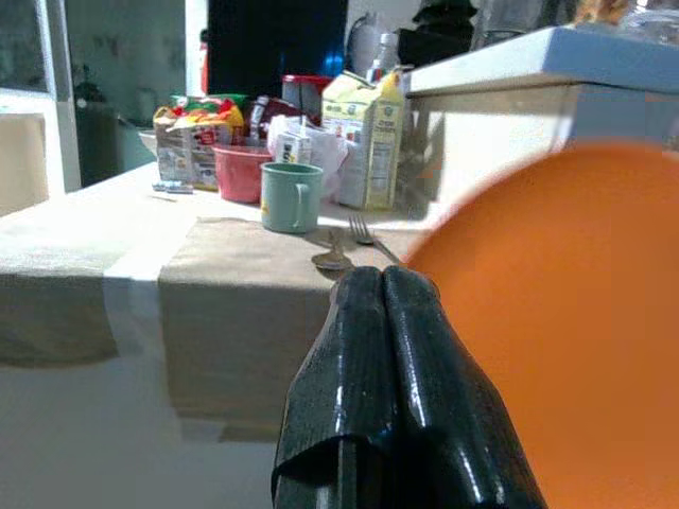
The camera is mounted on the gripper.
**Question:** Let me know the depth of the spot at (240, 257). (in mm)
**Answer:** Approx. 461 millimetres.

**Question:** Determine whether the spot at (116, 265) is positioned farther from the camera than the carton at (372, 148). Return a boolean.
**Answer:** False

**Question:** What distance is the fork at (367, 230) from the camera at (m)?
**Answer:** Approx. 0.603 metres.

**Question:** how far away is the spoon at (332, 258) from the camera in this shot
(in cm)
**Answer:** Approx. 47.0 centimetres.

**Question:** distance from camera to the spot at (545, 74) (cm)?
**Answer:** Approx. 37.5 centimetres.

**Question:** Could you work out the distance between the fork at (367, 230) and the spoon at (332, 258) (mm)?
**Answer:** Approx. 145 millimetres.

